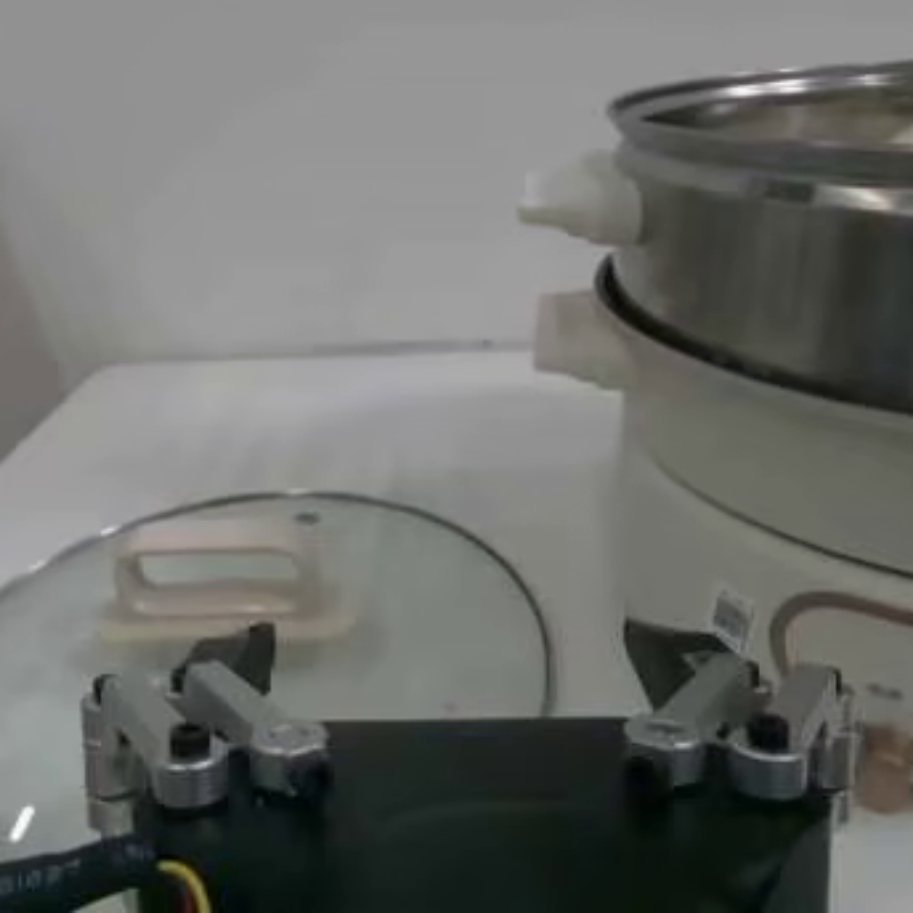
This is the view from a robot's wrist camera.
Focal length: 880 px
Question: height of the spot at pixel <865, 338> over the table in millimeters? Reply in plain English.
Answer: Its height is 168 mm.

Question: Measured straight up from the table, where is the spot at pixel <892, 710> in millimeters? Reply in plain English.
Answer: It's 44 mm up.

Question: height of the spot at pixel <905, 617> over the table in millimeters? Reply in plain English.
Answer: Its height is 78 mm.

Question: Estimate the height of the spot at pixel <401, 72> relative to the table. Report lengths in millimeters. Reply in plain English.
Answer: It's 216 mm up.

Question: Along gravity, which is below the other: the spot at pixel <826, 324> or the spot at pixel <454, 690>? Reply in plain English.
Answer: It's the spot at pixel <454, 690>.

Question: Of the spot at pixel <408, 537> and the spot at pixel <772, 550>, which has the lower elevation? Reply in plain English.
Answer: The spot at pixel <408, 537> is lower.

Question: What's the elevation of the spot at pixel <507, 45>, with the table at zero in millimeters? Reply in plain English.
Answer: Its height is 229 mm.

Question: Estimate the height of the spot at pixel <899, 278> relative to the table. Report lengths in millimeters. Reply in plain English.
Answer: Its height is 186 mm.

